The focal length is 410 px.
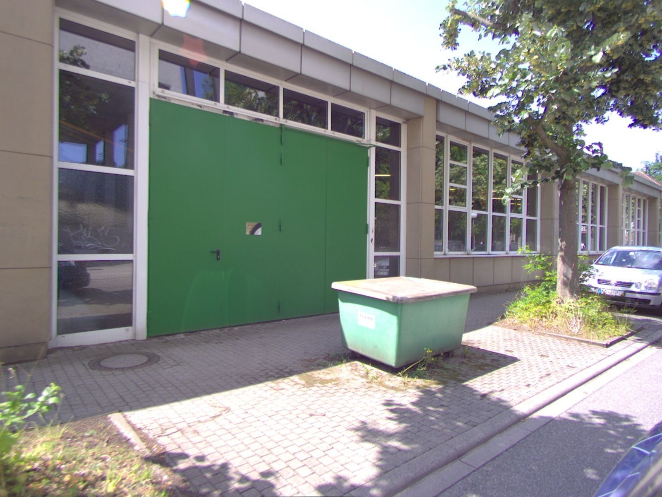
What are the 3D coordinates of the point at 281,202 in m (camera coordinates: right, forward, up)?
(-0.90, 7.41, 0.80)

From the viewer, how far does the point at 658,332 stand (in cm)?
740

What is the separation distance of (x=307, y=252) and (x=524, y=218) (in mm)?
9379

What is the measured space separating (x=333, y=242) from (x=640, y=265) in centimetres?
732

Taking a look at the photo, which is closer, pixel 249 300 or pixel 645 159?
pixel 249 300

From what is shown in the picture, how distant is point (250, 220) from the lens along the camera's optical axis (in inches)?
274

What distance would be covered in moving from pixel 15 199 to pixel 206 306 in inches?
115

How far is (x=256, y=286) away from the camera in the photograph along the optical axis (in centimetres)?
707

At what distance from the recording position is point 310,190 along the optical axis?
309 inches

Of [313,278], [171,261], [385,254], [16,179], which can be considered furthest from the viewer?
[385,254]

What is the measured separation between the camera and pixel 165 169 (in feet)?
19.7

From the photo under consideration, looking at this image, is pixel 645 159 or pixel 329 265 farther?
pixel 645 159

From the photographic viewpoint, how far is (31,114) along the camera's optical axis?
451 centimetres

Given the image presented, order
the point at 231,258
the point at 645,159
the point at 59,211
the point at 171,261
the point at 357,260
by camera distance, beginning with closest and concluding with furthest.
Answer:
the point at 59,211 → the point at 171,261 → the point at 231,258 → the point at 357,260 → the point at 645,159

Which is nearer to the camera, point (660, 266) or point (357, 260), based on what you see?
point (357, 260)

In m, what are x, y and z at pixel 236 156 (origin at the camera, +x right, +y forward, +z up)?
(-1.58, 6.78, 1.47)

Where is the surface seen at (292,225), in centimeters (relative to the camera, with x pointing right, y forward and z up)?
(-72, 755, 41)

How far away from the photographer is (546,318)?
7.31 meters

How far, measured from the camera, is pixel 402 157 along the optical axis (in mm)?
9706

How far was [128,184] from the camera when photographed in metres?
5.69

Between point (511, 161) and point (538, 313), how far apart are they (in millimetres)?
6992

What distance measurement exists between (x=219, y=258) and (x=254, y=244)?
698 mm

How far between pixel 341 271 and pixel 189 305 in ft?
10.6
